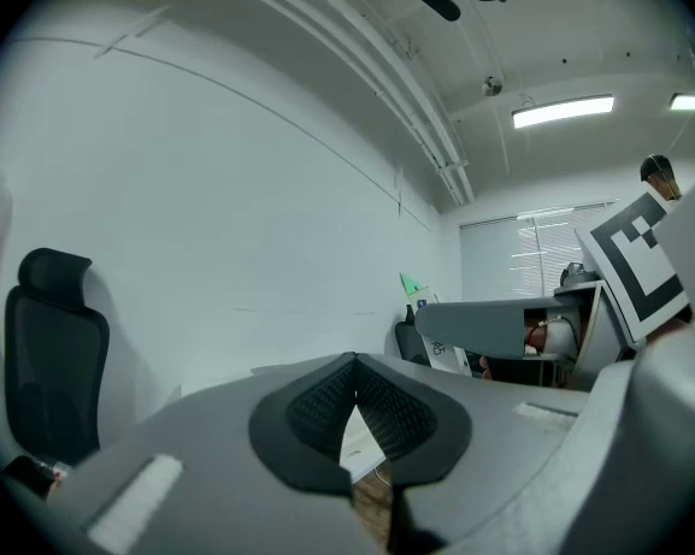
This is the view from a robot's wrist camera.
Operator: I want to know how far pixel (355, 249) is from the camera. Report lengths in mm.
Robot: About 1263 mm
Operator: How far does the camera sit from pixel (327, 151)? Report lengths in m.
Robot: About 1.097 m
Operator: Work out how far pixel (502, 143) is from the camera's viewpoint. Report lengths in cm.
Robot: About 151.2 cm
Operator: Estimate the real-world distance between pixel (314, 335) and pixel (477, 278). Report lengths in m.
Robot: About 2.520 m
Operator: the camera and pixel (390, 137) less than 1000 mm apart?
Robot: No
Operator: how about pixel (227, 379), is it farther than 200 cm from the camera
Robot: No
